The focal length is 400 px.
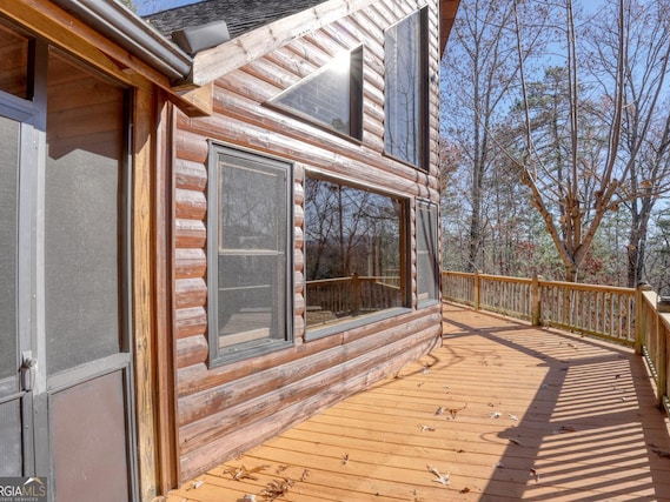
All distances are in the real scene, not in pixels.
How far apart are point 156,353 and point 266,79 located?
87.8 inches

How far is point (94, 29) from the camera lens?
1.60 metres

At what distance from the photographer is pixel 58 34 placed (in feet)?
5.21

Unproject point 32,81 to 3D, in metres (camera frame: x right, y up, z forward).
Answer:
(-1.29, 0.72, 1.75)

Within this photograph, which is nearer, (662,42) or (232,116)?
(232,116)

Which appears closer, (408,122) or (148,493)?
(148,493)

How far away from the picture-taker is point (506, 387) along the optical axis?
4.33 meters

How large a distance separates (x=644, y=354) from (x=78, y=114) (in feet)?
21.6

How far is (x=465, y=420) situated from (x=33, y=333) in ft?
10.5

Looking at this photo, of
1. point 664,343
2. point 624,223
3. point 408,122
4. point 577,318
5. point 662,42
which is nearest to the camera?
point 664,343

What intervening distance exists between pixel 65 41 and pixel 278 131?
1.79 m

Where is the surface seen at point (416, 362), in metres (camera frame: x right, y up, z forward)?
(1.11, -1.52, 5.38)

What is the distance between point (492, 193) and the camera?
55.0 ft

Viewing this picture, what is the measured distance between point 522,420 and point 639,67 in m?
11.8

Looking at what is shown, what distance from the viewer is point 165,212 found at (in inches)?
96.4

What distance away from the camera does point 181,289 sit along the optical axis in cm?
254

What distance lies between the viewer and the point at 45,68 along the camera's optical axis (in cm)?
181

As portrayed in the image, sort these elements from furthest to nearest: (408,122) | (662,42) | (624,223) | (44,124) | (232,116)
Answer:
(624,223) → (662,42) → (408,122) → (232,116) → (44,124)

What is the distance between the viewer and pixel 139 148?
230 centimetres

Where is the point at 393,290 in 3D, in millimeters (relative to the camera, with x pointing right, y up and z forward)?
(837, -567, 5615)

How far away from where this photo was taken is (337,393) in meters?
3.90

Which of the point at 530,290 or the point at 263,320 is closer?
the point at 263,320

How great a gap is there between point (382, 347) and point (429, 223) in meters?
2.18
